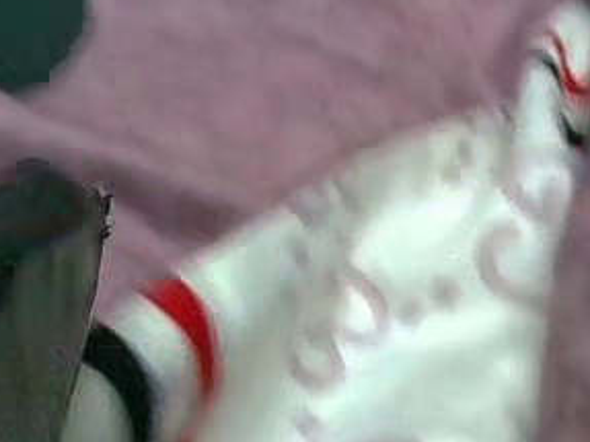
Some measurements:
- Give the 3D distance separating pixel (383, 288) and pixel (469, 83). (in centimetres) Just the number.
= 12.4
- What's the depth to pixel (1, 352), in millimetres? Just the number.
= 70
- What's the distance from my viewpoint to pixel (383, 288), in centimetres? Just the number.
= 15.6
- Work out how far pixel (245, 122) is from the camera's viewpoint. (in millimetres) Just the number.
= 235
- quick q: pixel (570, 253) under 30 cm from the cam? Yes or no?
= Yes
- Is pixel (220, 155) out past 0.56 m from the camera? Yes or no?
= No
